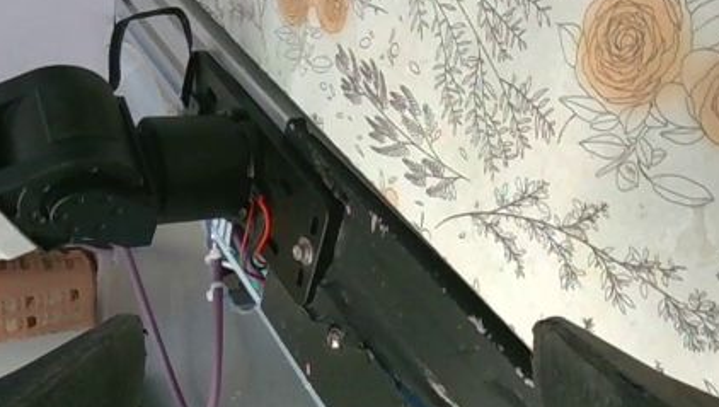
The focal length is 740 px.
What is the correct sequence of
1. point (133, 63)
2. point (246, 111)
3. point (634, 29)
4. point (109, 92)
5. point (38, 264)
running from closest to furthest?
point (634, 29) < point (109, 92) < point (246, 111) < point (133, 63) < point (38, 264)

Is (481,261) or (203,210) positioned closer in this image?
(481,261)

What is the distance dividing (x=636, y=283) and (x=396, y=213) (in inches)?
5.37

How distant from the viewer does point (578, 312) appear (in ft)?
0.842

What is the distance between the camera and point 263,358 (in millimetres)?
466

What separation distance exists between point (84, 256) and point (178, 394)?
283 millimetres

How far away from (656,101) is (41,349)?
0.614m

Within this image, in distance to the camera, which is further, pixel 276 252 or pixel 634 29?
pixel 276 252

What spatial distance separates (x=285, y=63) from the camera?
41.7 cm

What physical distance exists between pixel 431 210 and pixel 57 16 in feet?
1.565

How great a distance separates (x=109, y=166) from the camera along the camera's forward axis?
14.15 inches

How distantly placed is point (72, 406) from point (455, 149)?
0.717ft

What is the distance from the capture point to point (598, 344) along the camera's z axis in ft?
0.400

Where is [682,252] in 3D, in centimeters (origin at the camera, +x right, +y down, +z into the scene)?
(9.7, 1.5, 22.3)

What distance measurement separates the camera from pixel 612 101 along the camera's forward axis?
240 mm

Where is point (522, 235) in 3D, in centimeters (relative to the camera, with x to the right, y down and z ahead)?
(6.0, 1.2, 27.7)

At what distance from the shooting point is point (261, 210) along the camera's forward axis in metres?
0.429

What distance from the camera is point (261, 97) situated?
0.440 meters

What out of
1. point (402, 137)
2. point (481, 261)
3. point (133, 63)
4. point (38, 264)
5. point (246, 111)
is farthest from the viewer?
point (38, 264)

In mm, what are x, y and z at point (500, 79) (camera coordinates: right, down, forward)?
(52, -46, 280)

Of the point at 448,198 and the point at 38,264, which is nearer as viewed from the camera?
the point at 448,198

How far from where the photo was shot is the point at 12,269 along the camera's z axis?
74.9 centimetres
